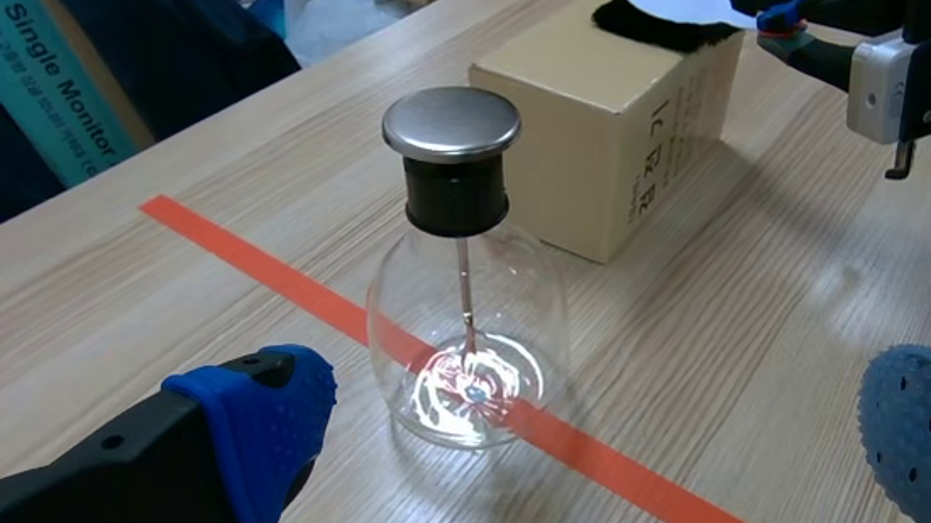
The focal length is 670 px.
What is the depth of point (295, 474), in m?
0.103
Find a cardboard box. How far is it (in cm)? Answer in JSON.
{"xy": [620, 114], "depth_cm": 33.7}
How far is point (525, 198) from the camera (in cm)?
41.2
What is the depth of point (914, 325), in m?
0.373
